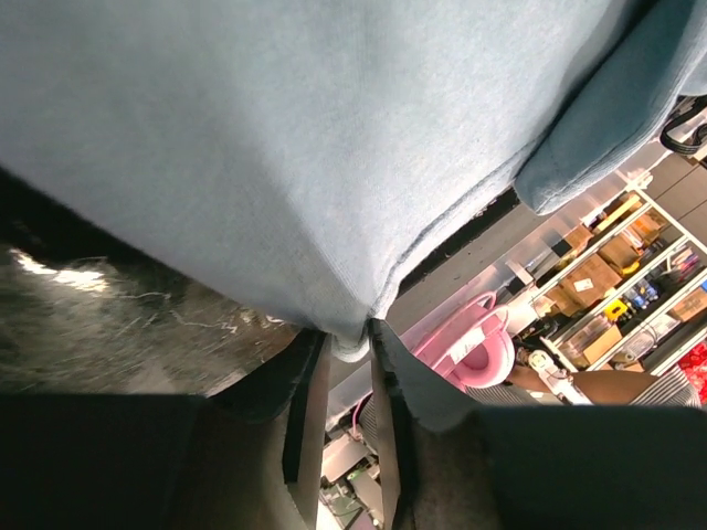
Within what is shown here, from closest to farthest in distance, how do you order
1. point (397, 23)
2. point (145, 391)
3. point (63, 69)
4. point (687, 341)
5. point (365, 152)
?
point (63, 69)
point (397, 23)
point (365, 152)
point (145, 391)
point (687, 341)

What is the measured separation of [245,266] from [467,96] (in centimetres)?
6.4

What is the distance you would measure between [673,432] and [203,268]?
0.073m

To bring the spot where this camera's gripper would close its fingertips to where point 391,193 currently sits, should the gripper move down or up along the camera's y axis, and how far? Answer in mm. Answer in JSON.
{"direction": "up", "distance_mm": 39}

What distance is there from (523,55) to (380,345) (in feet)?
0.256

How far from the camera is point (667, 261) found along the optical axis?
10.890 feet

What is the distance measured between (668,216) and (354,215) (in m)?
4.177

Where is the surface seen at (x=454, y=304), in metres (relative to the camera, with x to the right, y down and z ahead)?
(0.099, 0.035, 0.429)

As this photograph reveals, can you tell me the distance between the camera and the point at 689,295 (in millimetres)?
3206

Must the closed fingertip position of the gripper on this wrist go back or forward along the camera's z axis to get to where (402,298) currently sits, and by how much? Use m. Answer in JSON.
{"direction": "forward", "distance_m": 0.105}

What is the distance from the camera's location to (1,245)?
56mm

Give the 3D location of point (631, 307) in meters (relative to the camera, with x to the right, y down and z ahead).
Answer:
(2.093, 0.292, 3.234)

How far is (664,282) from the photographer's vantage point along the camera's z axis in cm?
326.7

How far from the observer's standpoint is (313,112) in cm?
7.0

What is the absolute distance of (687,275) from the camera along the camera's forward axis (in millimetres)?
3250

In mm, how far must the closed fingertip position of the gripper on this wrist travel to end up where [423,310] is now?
197

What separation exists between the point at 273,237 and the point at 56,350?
46 millimetres

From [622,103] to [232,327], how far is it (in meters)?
0.131

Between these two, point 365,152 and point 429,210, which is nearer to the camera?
point 365,152

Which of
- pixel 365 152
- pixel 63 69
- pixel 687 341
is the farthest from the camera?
pixel 687 341

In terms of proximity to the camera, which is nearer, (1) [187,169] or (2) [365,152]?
(1) [187,169]

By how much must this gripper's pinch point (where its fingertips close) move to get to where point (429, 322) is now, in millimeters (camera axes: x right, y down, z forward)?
(73, 33, 266)

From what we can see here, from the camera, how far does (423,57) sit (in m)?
0.077

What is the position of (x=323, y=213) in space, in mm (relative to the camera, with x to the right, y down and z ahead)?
(-7, -12, 97)

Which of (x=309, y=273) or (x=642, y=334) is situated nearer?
(x=309, y=273)

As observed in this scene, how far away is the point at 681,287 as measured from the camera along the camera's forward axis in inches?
126.88

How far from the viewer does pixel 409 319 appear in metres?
0.327
